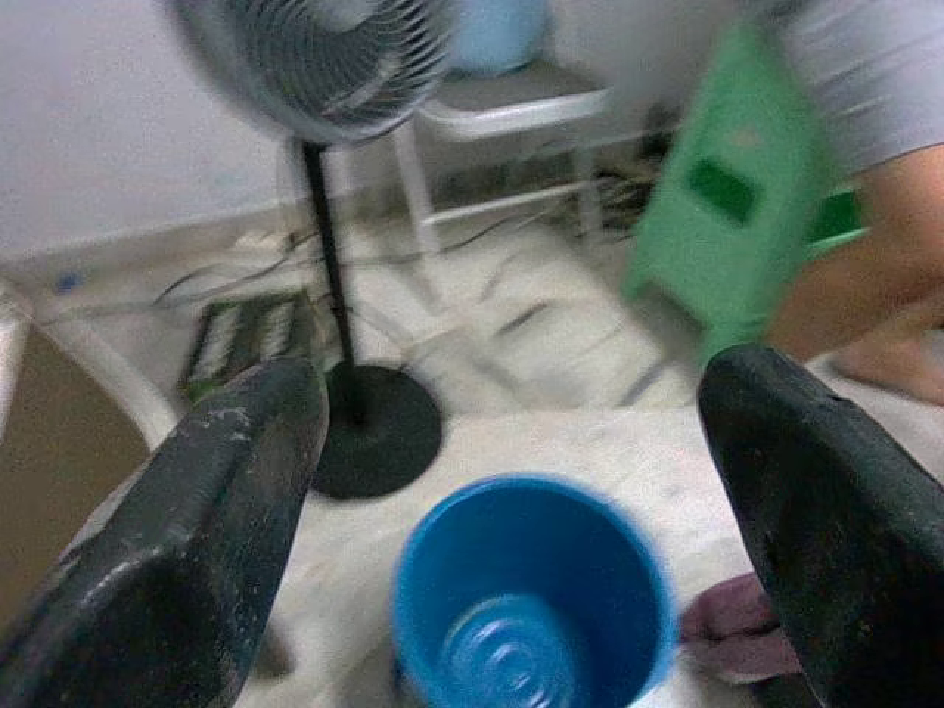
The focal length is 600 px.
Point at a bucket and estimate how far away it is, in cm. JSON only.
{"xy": [525, 612], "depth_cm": 79.3}
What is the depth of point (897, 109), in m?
0.668
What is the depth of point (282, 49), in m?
0.495
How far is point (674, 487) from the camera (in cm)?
94.3
